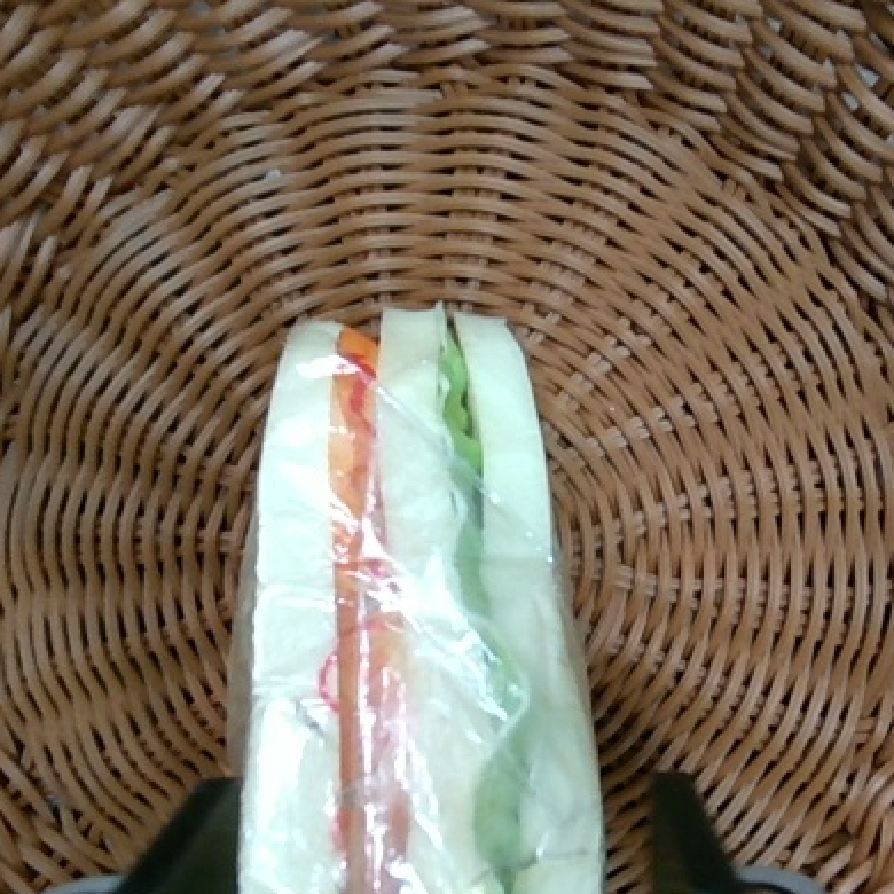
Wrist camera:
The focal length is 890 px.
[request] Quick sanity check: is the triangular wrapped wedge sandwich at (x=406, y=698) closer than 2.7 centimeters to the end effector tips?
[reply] no
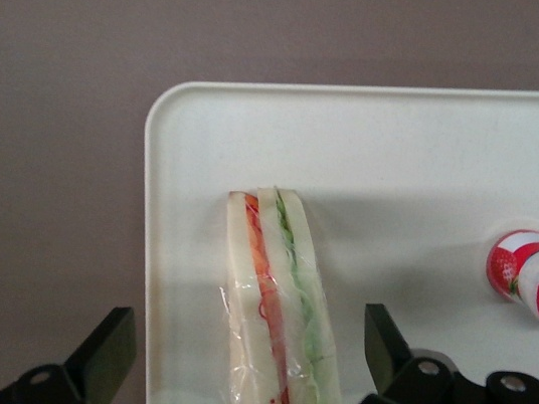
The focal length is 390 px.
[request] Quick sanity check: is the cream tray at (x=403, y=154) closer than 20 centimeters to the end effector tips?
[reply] yes
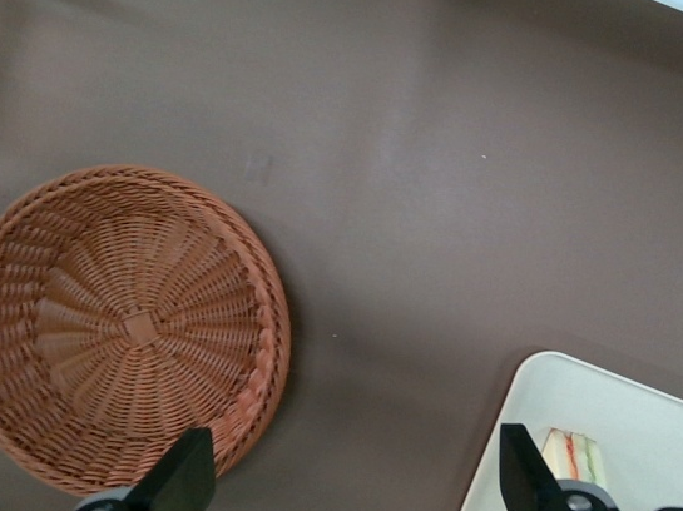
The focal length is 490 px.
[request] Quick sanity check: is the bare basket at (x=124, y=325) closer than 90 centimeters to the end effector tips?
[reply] yes
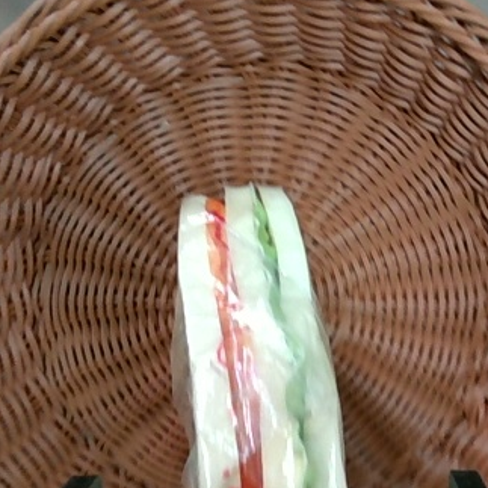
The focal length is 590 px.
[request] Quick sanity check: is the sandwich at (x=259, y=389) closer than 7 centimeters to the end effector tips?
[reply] yes
